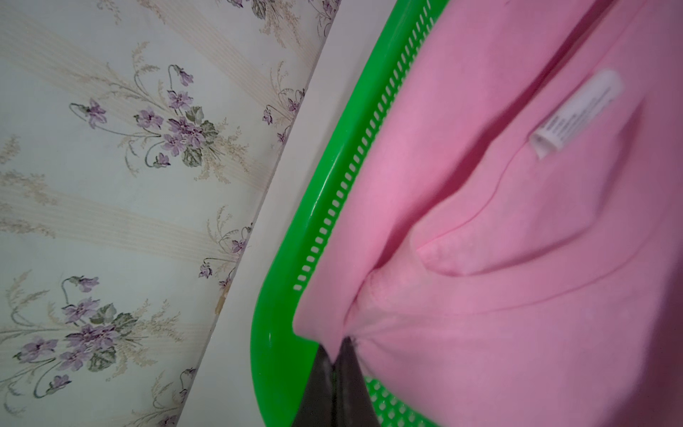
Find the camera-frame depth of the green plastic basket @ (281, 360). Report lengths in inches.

6.4

